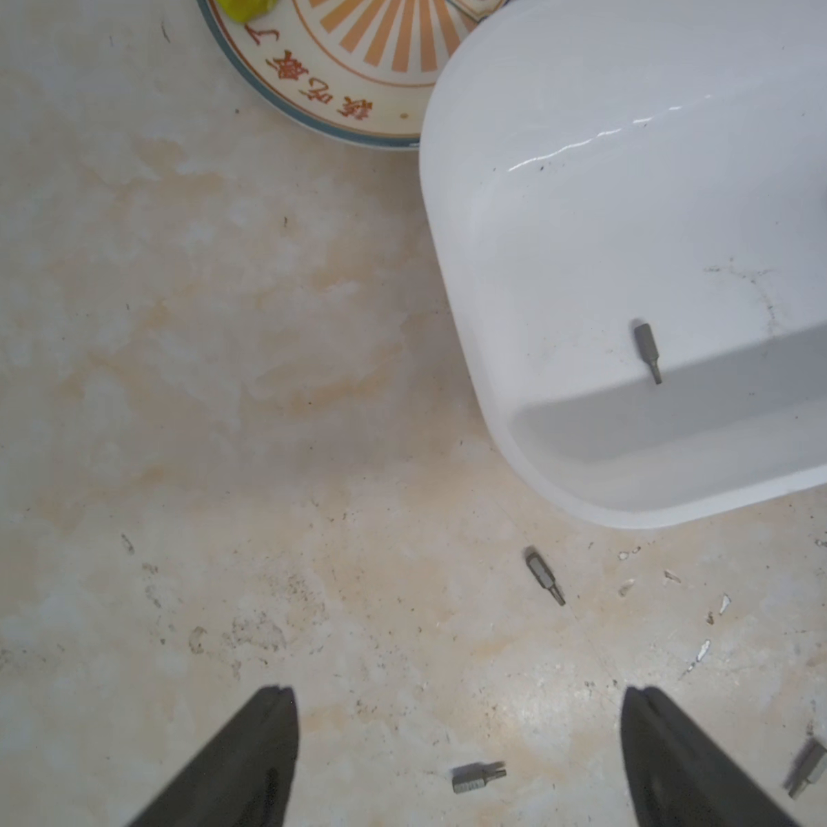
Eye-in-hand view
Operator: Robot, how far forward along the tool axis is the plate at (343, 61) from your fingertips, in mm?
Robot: About 198 millimetres
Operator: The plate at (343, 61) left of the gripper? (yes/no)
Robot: Yes
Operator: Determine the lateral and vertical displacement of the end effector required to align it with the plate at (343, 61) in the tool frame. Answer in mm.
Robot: Left: 44 millimetres / up: 133 millimetres
